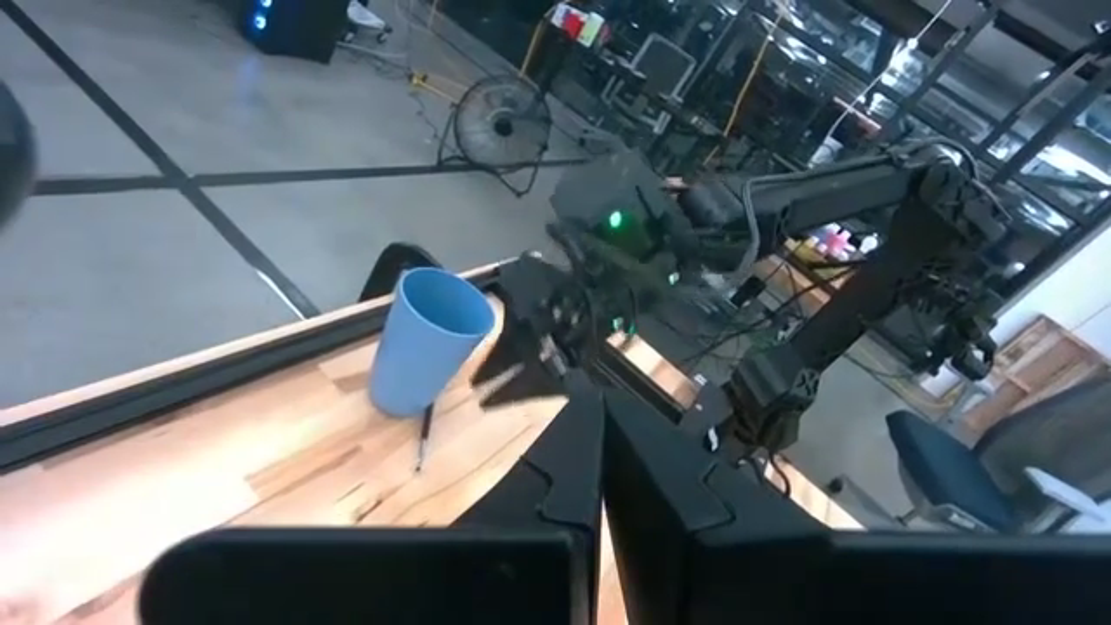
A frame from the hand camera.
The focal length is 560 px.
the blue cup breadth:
7.0 centimetres
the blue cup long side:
13.2 centimetres
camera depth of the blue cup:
47.3 centimetres
